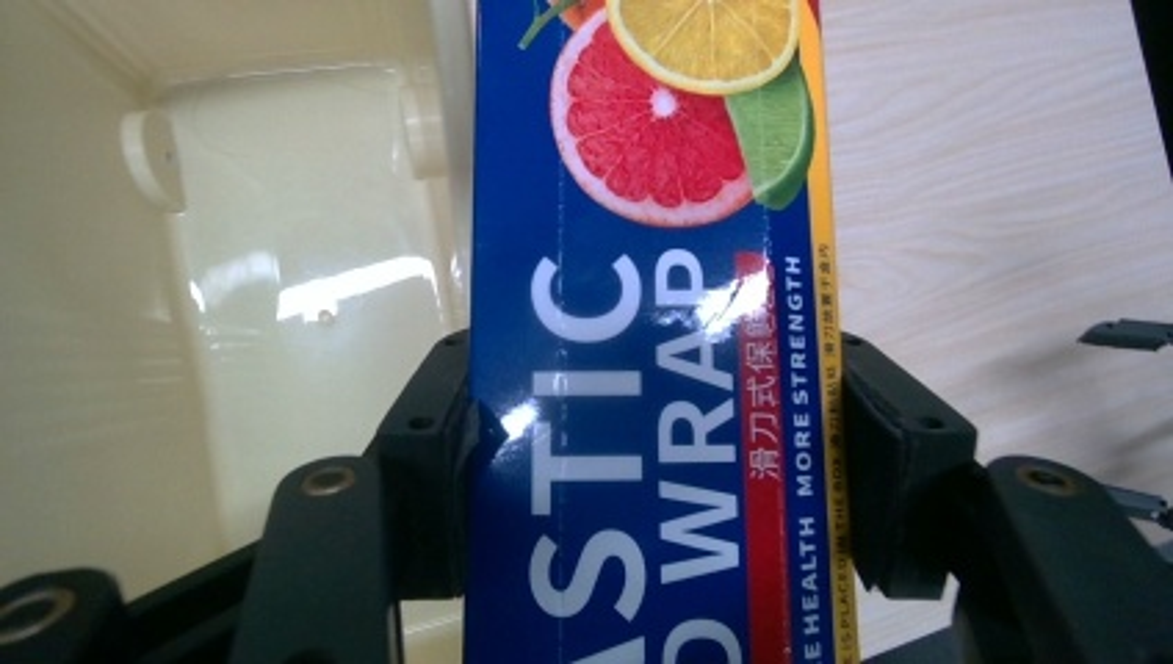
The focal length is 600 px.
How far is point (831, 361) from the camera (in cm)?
8.5
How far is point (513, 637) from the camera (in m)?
0.077
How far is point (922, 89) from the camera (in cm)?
42.5
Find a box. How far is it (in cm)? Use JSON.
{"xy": [657, 529], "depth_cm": 7.9}
